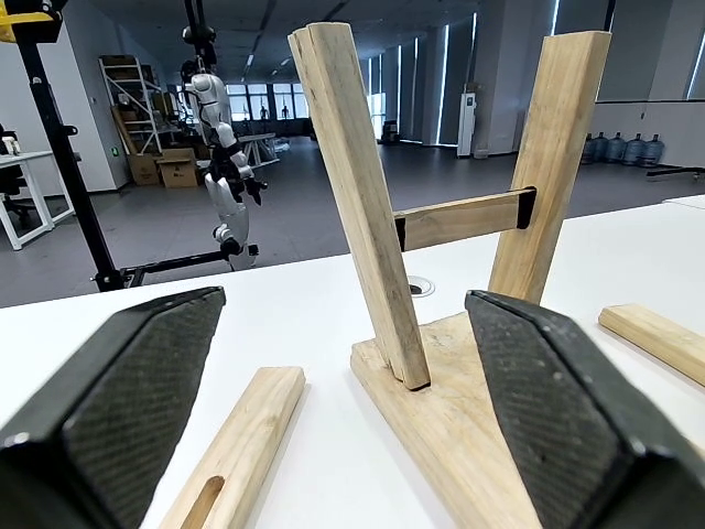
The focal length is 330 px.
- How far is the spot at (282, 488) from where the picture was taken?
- 0.201 m
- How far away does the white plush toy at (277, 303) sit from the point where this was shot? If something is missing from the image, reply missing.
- missing
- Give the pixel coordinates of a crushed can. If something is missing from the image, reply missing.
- missing
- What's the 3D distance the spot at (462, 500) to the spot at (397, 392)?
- 0.074 m
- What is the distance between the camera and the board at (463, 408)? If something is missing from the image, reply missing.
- 0.217 m
